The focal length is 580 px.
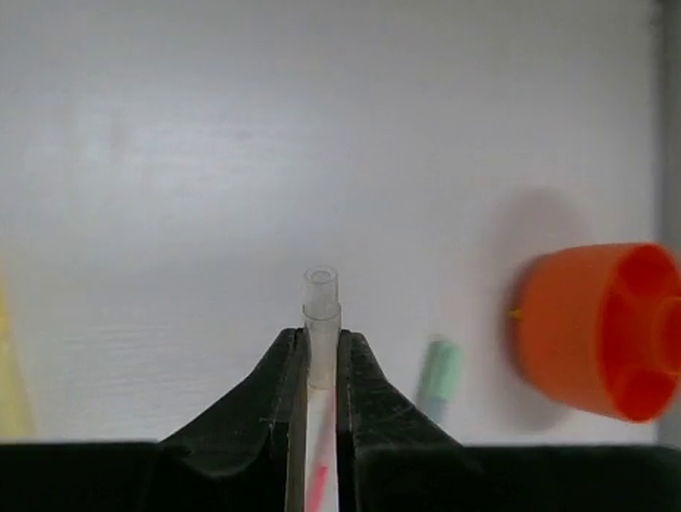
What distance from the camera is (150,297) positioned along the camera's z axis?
0.339m

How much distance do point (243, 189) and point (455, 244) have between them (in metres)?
0.189

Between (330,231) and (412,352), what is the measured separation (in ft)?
0.390

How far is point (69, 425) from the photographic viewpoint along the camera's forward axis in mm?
315

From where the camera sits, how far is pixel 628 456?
1.32 inches

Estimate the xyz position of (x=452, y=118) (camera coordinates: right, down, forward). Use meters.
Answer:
(0.091, -0.111, 0.470)

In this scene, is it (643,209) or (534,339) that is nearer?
(534,339)

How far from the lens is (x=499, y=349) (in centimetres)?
50.1

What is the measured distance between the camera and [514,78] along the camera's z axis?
1.678ft

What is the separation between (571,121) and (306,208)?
1.013ft

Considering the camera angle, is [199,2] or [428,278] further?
[428,278]

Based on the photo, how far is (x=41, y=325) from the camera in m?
0.308

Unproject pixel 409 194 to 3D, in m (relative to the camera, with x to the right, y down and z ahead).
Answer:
(0.053, -0.047, 0.446)

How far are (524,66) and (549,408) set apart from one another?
31.6 centimetres

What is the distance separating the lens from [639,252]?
0.464 metres

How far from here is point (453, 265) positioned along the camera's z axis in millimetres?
471
